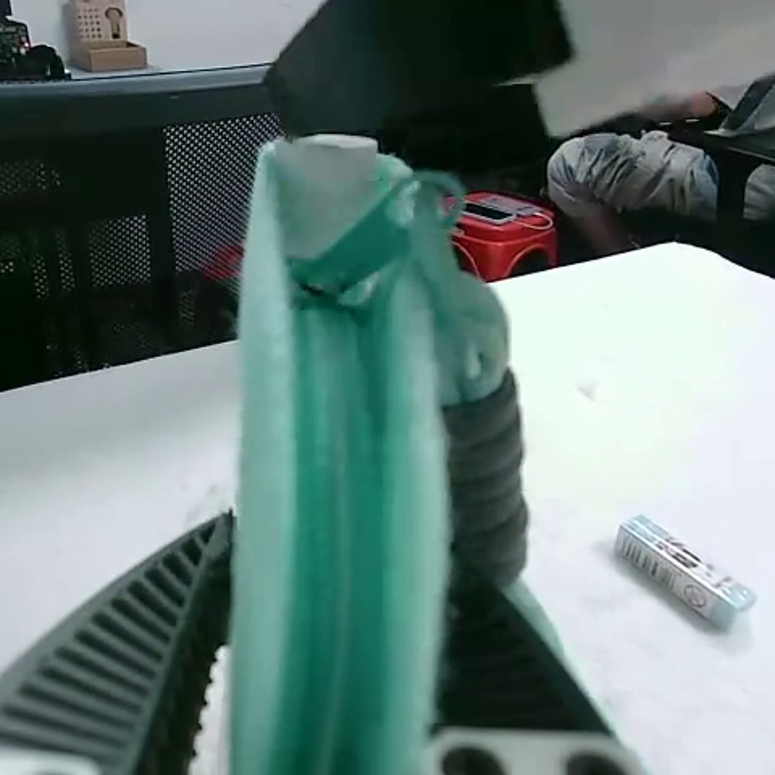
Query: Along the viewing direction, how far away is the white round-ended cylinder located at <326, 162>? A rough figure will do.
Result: Somewhere near 12 centimeters.
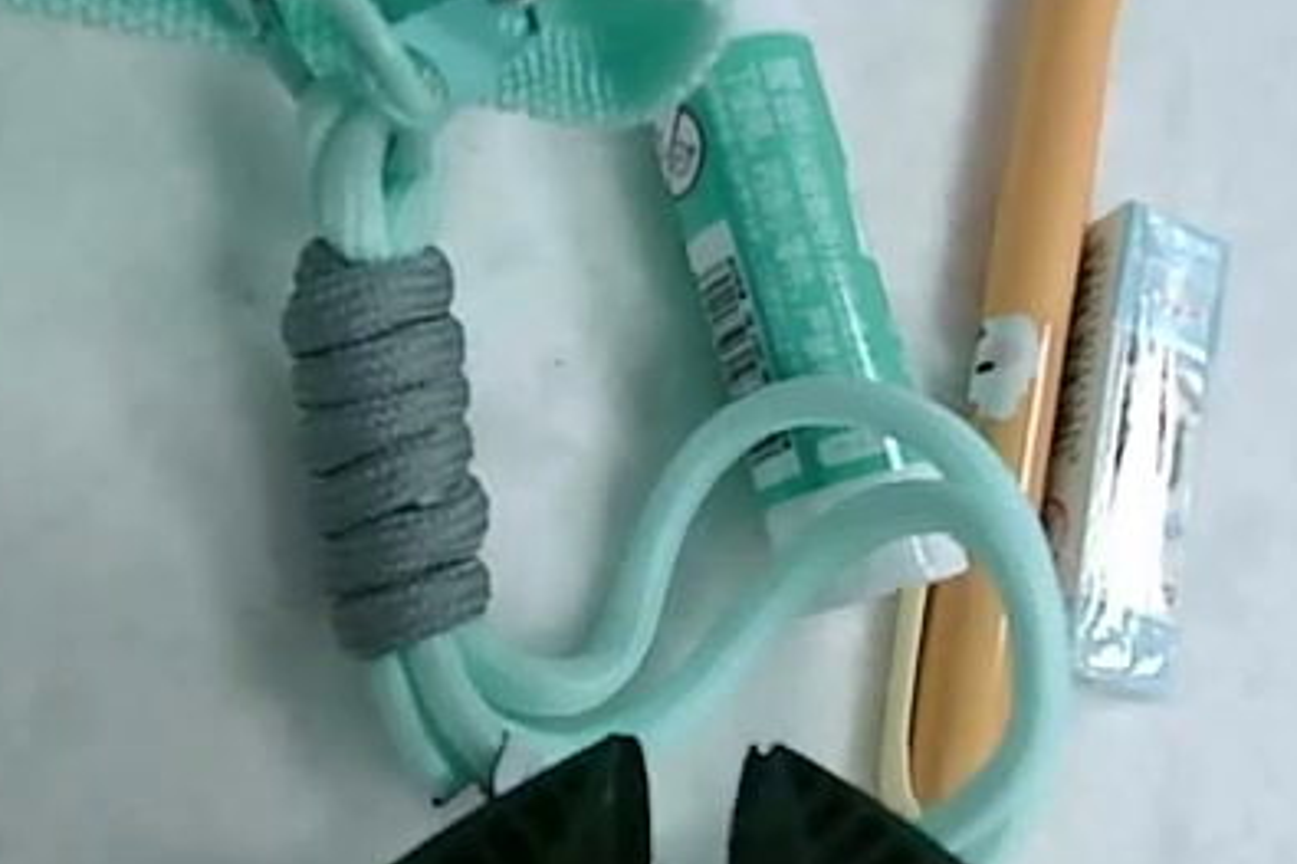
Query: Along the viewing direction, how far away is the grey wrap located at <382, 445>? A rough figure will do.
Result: Somewhere near 13 centimeters.
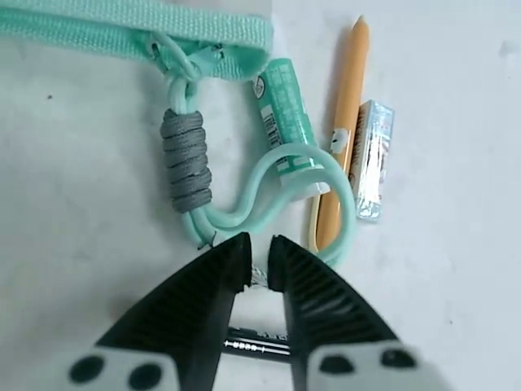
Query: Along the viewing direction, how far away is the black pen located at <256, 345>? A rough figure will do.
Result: Somewhere near 14 centimeters.
